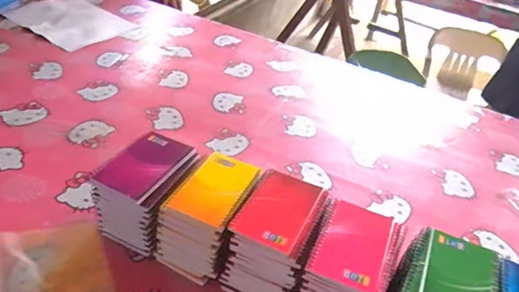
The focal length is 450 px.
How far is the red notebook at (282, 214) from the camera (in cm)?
58.4
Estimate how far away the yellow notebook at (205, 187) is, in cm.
60.8
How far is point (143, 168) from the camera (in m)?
0.628
